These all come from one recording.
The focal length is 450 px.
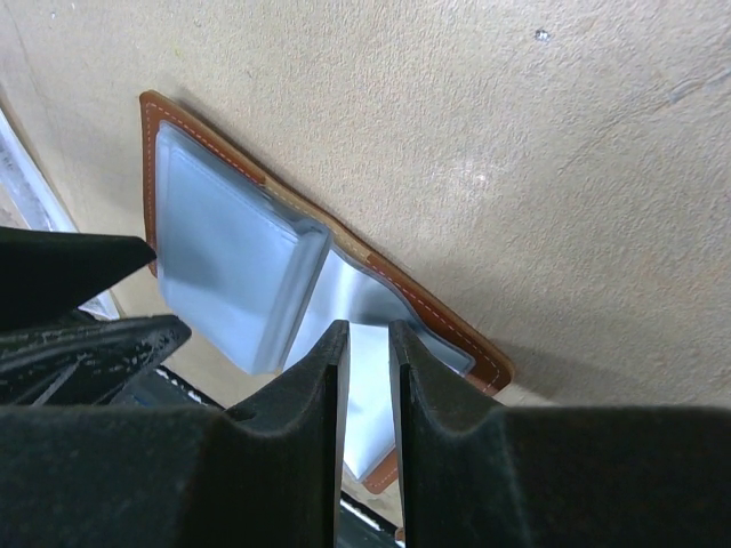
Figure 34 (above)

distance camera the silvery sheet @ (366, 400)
0.174 meters.
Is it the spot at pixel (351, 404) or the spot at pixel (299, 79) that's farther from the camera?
The spot at pixel (351, 404).
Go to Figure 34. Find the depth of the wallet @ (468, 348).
0.139 meters.
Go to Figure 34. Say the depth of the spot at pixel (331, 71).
0.122 meters.
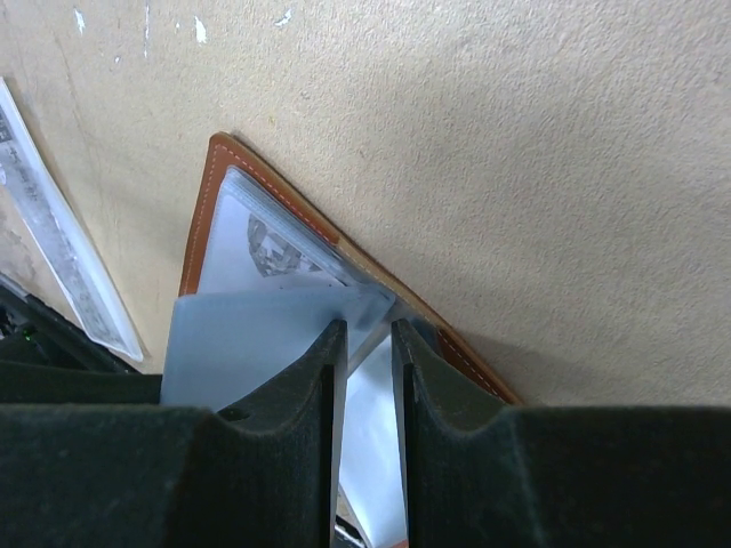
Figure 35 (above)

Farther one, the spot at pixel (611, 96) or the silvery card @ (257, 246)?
The silvery card @ (257, 246).
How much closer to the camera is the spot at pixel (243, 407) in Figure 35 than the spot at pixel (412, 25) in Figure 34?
0.027 meters.
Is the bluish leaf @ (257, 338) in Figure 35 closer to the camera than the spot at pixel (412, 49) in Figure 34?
Nope.
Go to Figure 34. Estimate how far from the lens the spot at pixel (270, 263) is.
0.154 meters.
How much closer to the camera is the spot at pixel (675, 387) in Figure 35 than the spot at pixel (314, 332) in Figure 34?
0.068 meters.
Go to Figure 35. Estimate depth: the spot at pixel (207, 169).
0.164 meters.
